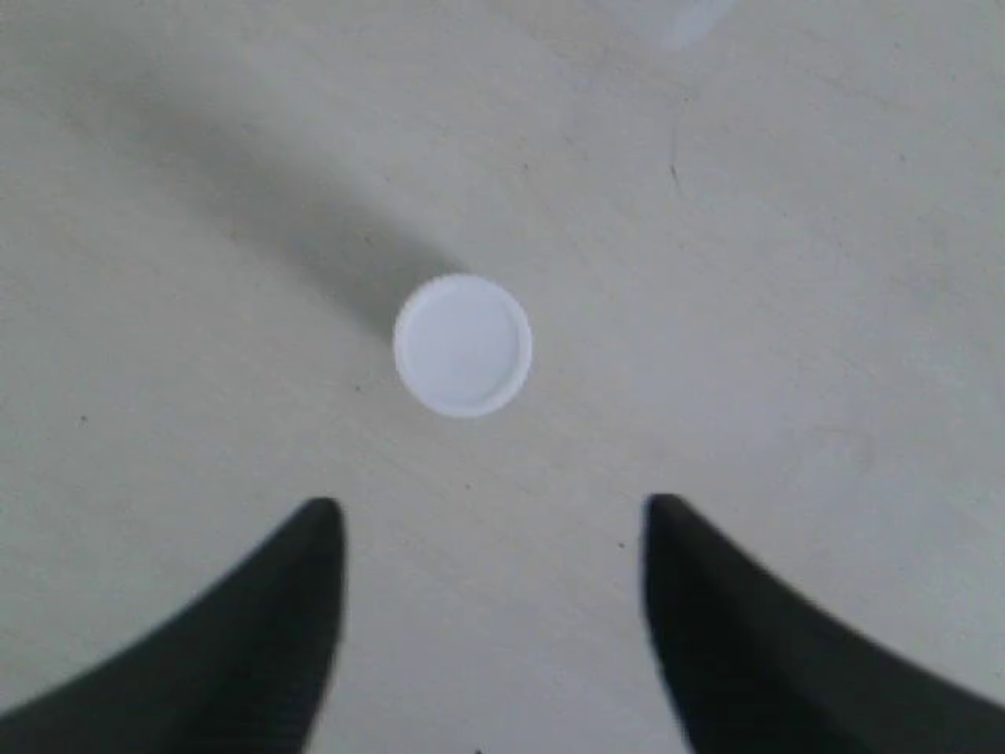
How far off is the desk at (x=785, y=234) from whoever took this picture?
The desk at (x=785, y=234) sits about 26.6 cm away.
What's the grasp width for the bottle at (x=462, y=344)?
About 3.6 cm.
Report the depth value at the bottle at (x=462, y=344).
About 19.8 cm from the camera.
